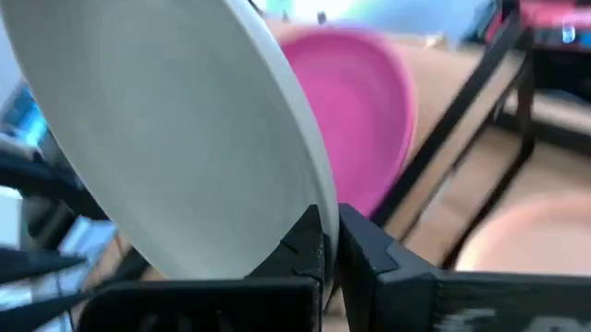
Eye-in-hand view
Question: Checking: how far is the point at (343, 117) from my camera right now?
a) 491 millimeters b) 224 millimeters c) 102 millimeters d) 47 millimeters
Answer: b) 224 millimeters

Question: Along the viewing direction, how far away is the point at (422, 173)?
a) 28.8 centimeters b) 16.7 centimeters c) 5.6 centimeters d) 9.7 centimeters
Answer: b) 16.7 centimeters

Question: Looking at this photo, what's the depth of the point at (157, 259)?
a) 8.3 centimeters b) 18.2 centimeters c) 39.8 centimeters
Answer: b) 18.2 centimeters

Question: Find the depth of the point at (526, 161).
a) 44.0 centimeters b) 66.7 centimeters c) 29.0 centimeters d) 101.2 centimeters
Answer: c) 29.0 centimeters

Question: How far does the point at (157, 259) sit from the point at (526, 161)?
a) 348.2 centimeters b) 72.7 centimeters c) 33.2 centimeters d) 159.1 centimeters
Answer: c) 33.2 centimeters

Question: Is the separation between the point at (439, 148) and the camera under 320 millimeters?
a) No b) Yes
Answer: b) Yes

